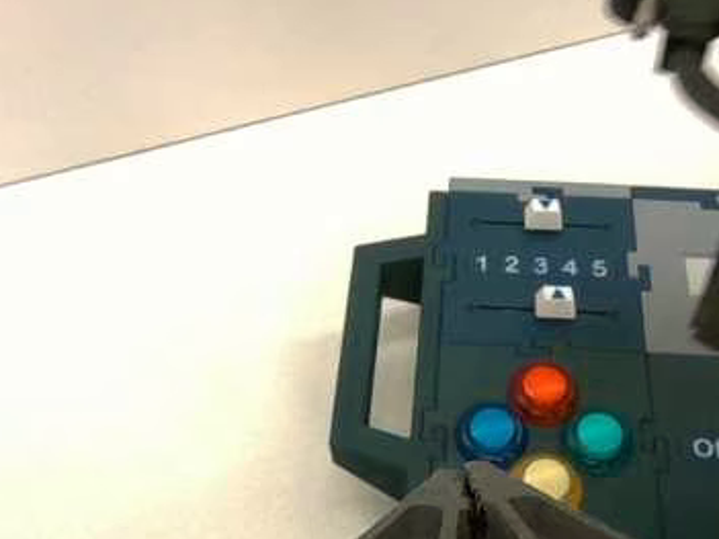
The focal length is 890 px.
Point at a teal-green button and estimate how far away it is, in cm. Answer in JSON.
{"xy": [597, 429], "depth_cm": 39.3}
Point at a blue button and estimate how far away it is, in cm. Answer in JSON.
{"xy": [494, 437], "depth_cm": 39.3}
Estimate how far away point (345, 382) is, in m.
0.42
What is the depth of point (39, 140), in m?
0.59
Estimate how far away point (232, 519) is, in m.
0.47
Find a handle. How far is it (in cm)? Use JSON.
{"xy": [373, 453], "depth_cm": 39.9}
